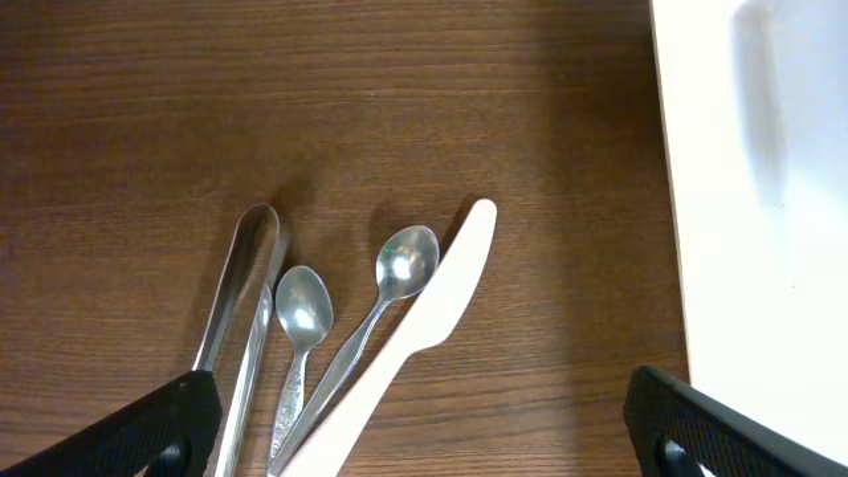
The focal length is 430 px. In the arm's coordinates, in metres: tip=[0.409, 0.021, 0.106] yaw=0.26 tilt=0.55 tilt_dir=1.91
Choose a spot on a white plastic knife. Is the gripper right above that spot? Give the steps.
White plastic knife: pixel (428, 323)
Going straight down, the gripper lands at: (433, 332)
Offset right in the image ≈ -0.002 m
Offset up in the image ≈ 0.004 m
Image right, in the arm's axes = (cos(yaw), sin(yaw)) = (cos(0.26), sin(0.26)) = (0.966, 0.257)
Image up, in the arm's axes = (-sin(yaw), cos(yaw)) = (-0.257, 0.966)
Move = offset right * image right + offset up * image up = -0.002 * (0.966, 0.257) + 0.004 * (-0.257, 0.966) = (-0.003, 0.003) m
New position = tip + move = (0.409, 0.021) + (-0.003, 0.003) = (0.406, 0.024) m
Distance to move = sqrt((-0.003)^2 + 0.003^2) = 0.004 m
Lined up (within 0.02 m)? 0.004 < 0.02, so yes
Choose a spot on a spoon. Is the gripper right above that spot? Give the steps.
Spoon: pixel (301, 300)
Going straight down, the gripper lands at: (433, 332)
Offset right in the image ≈ -0.059 m
Offset up in the image ≈ 0.015 m
Image right, in the arm's axes = (cos(yaw), sin(yaw)) = (cos(0.26), sin(0.26)) = (0.966, 0.257)
Image up, in the arm's axes = (-sin(yaw), cos(yaw)) = (-0.257, 0.966)
Move = offset right * image right + offset up * image up = -0.059 * (0.966, 0.257) + 0.015 * (-0.257, 0.966) = (-0.061, -0.001) m
New position = tip + move = (0.409, 0.021) + (-0.061, -0.001) = (0.348, 0.020) m
Distance to move = sqrt((-0.061)^2 + (-0.001)^2) = 0.061 m
Lined up (within 0.02 m)? 0.061 >= 0.02, so no
